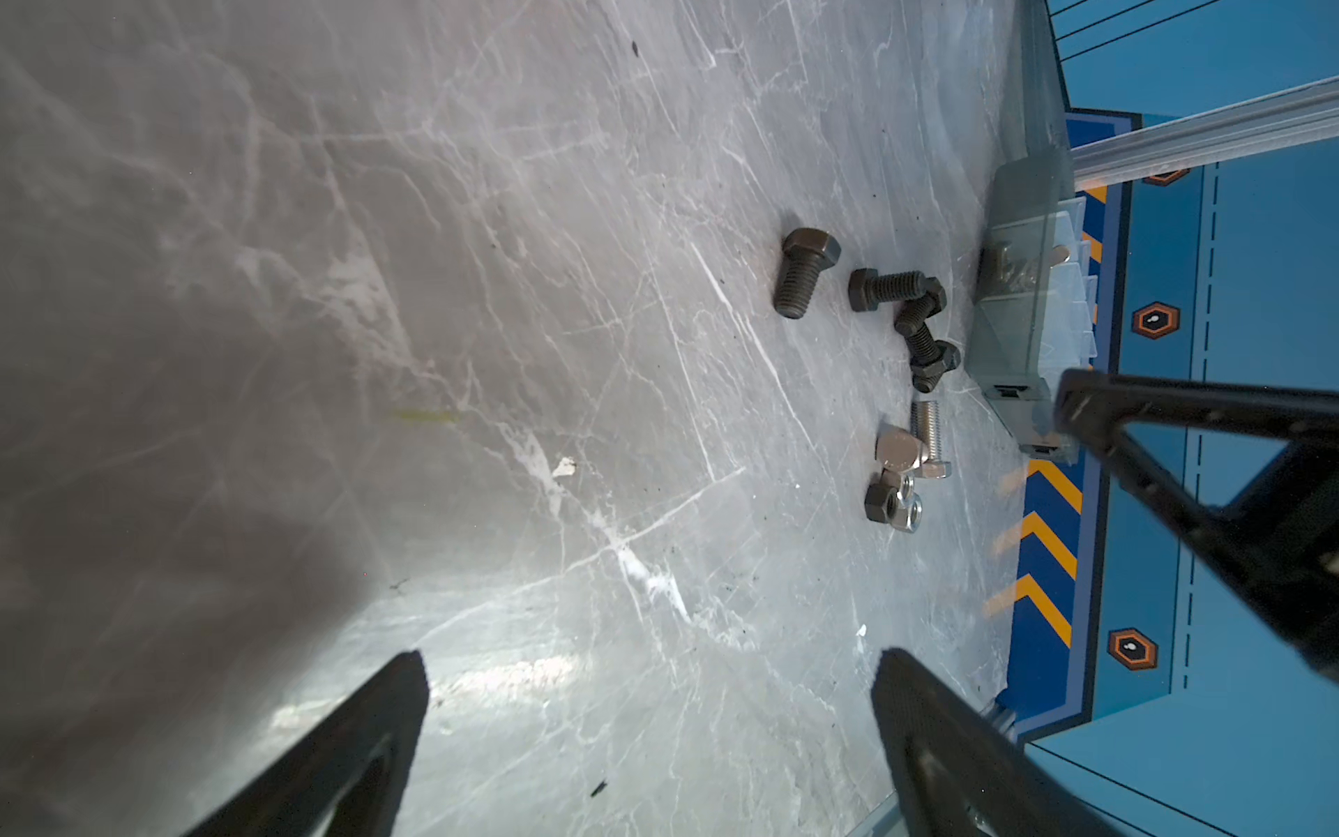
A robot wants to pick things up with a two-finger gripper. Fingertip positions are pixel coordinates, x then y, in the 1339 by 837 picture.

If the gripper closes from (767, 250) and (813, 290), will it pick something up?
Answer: Yes

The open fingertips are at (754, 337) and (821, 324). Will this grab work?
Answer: No

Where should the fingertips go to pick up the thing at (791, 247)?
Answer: [[765, 202], [814, 318]]

